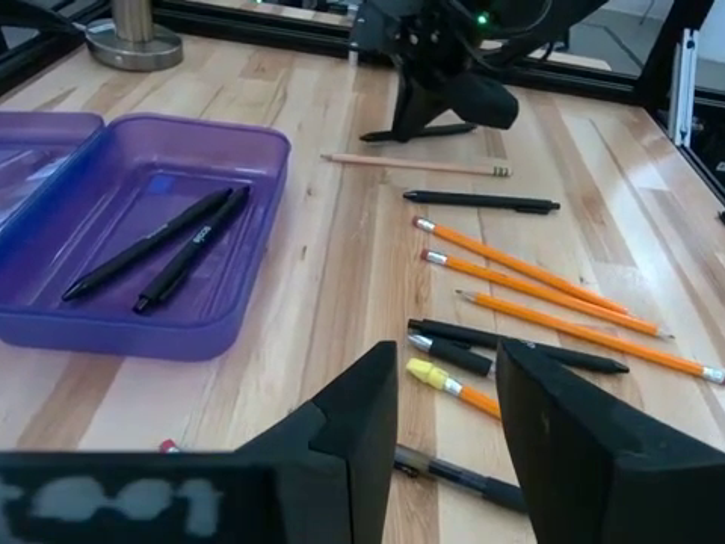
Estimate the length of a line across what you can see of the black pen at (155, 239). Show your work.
Physical size ≈ 13.7 cm
Edges: (63, 299), (232, 190)
Size in pixels = √((232 - 63)² + (299 - 190)²) = 201 px
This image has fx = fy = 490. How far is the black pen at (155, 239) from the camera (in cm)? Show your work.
Depth = focal length × physical size / size in pixels = 490 × 13.7 / 201 = 33.4 cm
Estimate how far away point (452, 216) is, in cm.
41.7
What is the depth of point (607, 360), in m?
0.312
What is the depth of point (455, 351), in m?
0.296
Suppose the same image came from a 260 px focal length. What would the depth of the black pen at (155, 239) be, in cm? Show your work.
Depth = focal length × physical size / size in pixels = 260 × 13.7 / 201 = 17.7 cm
